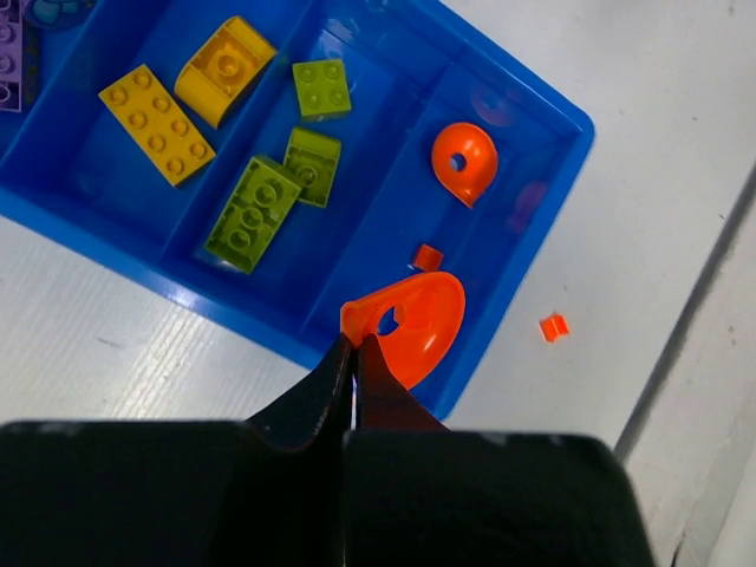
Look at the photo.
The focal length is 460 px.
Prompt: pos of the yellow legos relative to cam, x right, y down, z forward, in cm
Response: (-12.7, -9.4, 26.6)

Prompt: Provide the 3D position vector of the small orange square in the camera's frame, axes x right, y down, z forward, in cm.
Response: (3.5, -2.1, 32.2)

